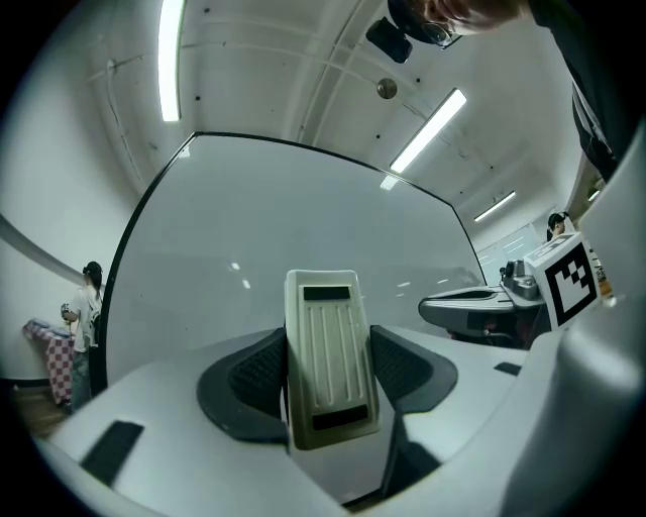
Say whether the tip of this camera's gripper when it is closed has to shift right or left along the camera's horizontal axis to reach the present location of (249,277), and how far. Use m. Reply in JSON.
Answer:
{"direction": "left", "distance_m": 0.125}

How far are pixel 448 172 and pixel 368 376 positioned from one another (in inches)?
161.60

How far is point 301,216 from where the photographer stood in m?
0.308

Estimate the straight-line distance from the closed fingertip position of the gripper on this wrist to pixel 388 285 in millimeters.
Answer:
242

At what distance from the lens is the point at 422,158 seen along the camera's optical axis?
2.303 m

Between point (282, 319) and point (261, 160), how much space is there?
384 mm

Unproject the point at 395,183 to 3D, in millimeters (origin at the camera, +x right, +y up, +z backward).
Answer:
(282, 290, -540)

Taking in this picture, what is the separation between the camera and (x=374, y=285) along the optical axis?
302mm

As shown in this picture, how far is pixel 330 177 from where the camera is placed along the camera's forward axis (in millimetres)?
403

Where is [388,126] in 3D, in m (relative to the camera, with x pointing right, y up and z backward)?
(0.971, 1.979, -1.801)

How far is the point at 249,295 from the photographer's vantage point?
21.2 centimetres

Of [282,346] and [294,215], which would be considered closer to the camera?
[282,346]

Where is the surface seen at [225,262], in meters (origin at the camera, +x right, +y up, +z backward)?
(-0.158, -0.010, -0.218)

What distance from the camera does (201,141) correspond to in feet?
0.987

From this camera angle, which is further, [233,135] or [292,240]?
[233,135]

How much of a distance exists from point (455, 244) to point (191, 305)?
2.769 ft

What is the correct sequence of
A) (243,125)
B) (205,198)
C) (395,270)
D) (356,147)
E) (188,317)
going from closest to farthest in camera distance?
1. (188,317)
2. (205,198)
3. (395,270)
4. (243,125)
5. (356,147)

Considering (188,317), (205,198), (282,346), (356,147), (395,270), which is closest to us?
(282,346)

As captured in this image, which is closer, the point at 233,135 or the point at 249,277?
the point at 249,277

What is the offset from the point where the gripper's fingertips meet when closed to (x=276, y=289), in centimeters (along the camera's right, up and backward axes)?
(-8.4, 0.1, -12.0)

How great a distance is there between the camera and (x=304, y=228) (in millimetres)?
297

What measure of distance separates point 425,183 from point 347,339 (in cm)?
396.0

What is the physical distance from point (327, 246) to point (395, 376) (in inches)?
9.96

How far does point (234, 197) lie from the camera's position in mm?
270

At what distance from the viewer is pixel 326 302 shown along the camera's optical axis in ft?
0.311

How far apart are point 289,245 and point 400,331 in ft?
0.761

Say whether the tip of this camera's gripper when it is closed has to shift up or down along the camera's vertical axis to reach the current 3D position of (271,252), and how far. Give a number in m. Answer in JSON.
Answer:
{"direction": "up", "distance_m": 0.059}
